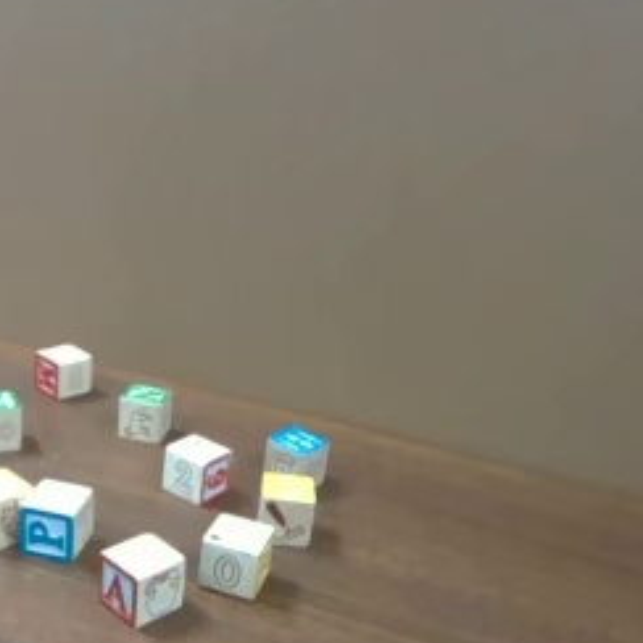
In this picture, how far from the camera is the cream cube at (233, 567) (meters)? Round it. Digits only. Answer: 0.43
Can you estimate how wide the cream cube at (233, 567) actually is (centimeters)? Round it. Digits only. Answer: 4
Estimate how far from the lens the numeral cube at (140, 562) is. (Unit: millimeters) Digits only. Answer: 401
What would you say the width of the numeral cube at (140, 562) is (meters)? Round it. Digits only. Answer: 0.04
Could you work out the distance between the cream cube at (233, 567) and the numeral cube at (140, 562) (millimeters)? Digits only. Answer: 50
